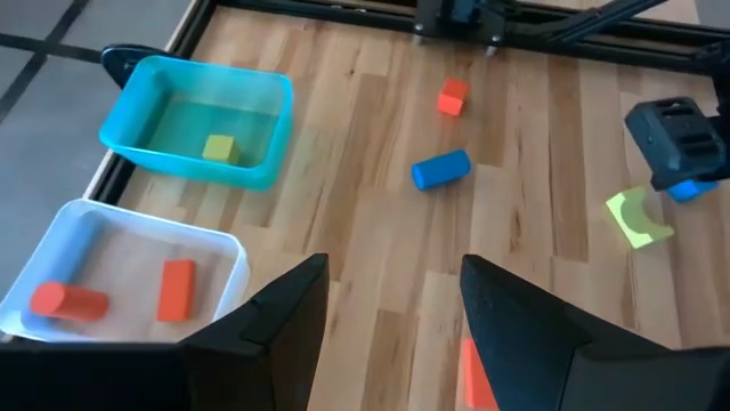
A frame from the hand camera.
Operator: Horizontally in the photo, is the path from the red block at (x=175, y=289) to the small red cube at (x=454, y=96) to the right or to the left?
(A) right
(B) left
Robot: A
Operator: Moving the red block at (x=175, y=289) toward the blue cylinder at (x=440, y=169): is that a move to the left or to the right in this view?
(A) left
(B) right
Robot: B
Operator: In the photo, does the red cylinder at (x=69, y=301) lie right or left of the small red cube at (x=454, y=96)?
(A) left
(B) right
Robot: A
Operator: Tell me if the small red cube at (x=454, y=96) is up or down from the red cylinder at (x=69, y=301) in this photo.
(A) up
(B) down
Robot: A
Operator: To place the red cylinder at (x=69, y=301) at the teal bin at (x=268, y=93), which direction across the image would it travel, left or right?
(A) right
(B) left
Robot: A
